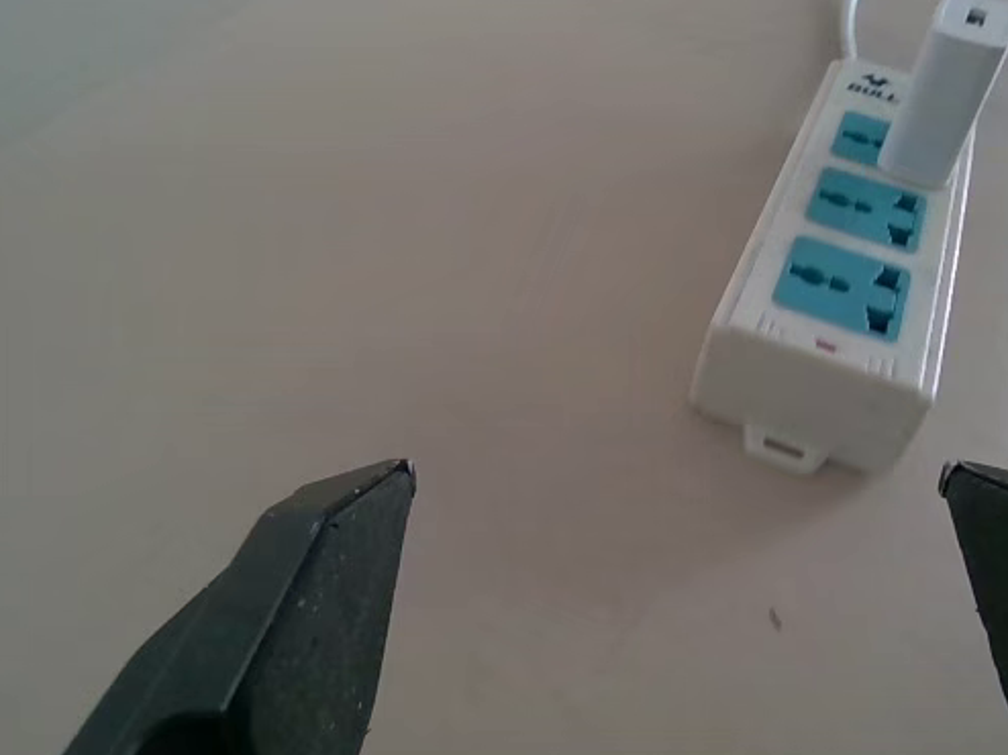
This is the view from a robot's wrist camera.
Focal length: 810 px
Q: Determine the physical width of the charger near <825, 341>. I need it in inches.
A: 2.3
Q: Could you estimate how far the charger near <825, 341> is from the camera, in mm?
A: 200
